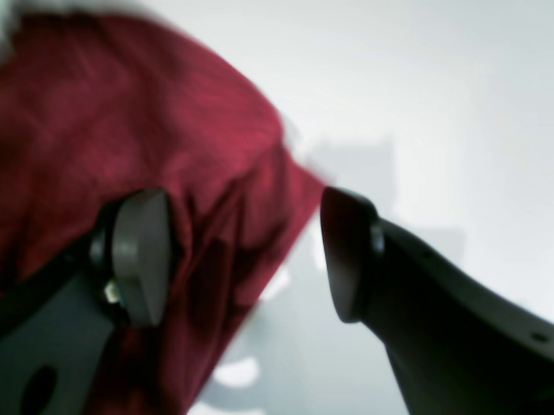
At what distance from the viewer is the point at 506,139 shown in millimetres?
161

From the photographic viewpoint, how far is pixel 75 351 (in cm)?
6.6

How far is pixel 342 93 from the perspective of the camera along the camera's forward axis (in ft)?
0.549

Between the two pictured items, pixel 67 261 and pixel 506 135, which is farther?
pixel 506 135

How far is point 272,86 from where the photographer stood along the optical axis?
17.0cm

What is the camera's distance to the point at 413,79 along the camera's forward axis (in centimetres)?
16.7

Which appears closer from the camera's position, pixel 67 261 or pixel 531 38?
pixel 67 261

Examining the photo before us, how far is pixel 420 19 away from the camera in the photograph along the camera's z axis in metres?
0.173

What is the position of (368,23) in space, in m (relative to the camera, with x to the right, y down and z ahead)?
(0.048, -0.098, 0.174)

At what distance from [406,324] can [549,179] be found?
0.438ft

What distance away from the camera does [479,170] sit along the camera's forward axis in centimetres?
16.0

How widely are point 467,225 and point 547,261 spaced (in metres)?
0.037

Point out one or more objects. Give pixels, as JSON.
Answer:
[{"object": "cloth", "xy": [47, 173]}]

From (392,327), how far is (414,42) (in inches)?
5.97

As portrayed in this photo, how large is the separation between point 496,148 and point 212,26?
0.159 metres

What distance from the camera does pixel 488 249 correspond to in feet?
0.512

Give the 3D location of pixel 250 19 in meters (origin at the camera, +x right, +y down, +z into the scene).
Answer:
(-0.015, -0.105, 0.175)

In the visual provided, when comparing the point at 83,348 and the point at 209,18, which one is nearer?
the point at 83,348
